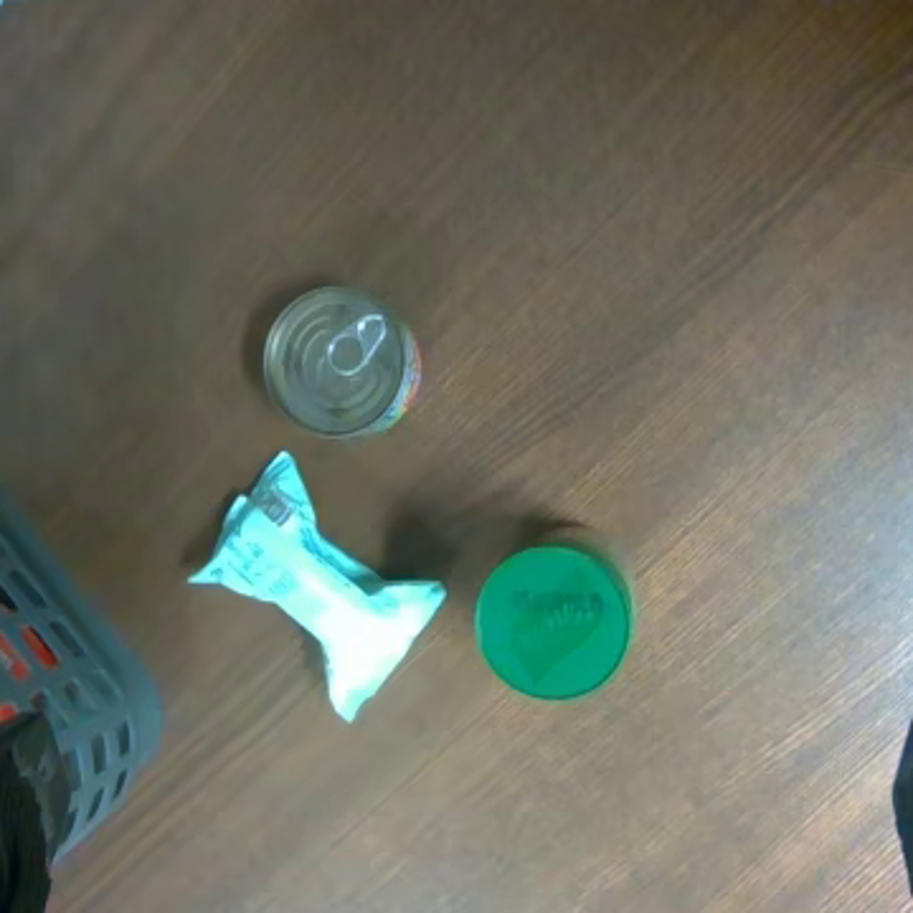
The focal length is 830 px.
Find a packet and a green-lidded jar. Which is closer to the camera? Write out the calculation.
Packet: pixel (280, 566), depth: about 41.5 cm
Green-lidded jar: pixel (556, 594), depth: about 34.6 cm
Compare the depths: 34.6 < 41.5
Answer: green-lidded jar
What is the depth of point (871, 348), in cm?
39.7
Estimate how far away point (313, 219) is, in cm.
45.1
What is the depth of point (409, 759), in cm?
44.6
